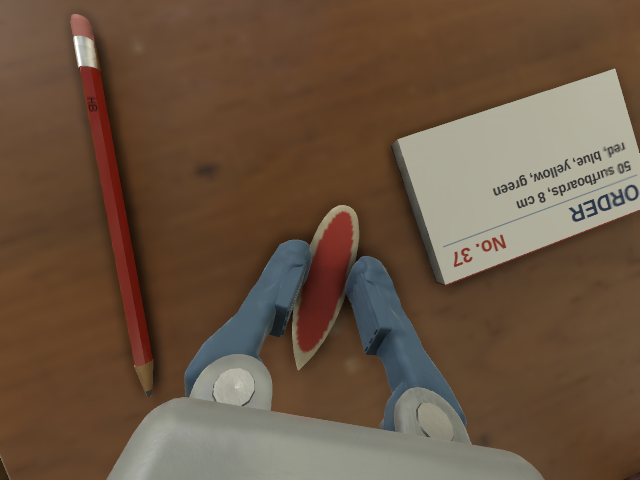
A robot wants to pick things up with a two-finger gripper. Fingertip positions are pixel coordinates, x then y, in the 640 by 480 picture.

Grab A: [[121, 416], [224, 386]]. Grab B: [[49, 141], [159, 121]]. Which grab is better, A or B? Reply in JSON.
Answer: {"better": "B", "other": "misses"}

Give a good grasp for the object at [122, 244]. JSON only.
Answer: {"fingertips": [[85, 216], [153, 206]]}

